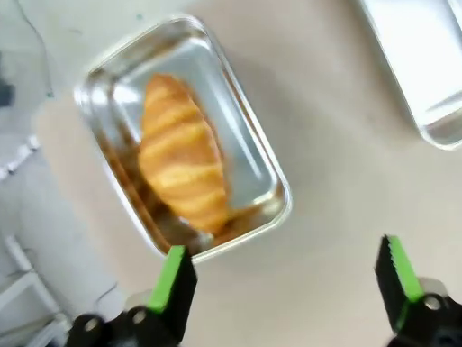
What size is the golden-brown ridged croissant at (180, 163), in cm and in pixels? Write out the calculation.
Actual size ≈ 13.0 cm
Opposite edges: (165, 75), (192, 226)
Size in pixels = √((192 − 165)² + (226 − 75)²) = 153 px
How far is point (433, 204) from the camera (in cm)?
29.7
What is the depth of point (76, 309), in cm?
139.4
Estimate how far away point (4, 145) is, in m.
1.26
